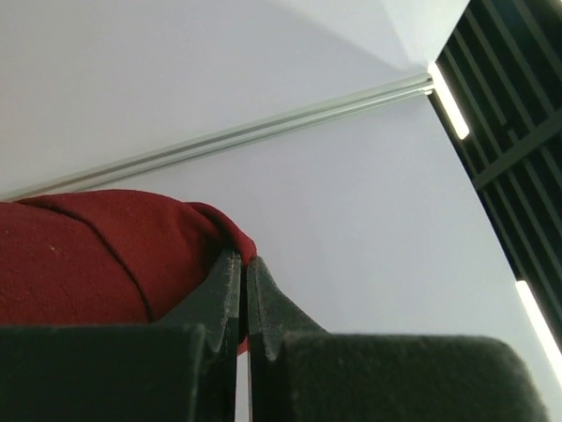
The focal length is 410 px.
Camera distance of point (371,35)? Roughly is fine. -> 64 centimeters.
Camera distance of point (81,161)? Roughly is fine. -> 71 centimeters.
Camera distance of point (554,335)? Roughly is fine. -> 237 centimeters.
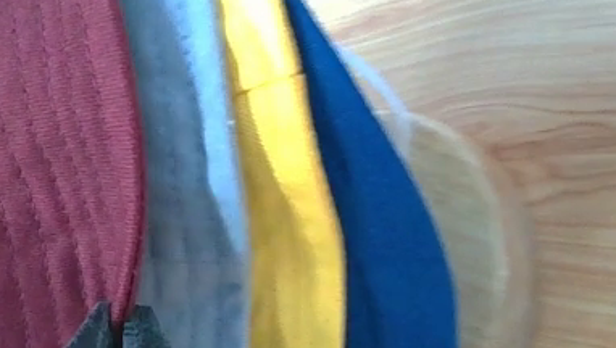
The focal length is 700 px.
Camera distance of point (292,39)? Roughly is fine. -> 15 centimeters.
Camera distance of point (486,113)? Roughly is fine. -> 29 centimeters.
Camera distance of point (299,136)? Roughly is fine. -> 15 centimeters.
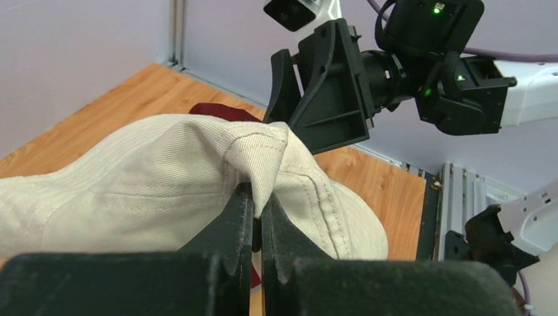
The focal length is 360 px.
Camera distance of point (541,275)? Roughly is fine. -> 66 centimeters.
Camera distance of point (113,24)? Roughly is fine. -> 69 centimeters.
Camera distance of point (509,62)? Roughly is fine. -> 36 centimeters.
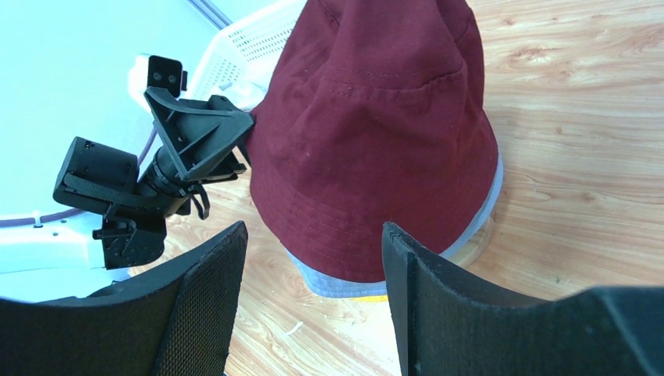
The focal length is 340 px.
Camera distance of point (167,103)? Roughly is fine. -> 31 centimeters.
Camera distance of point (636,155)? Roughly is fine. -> 32 centimeters.
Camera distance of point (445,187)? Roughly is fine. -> 23 centimeters.
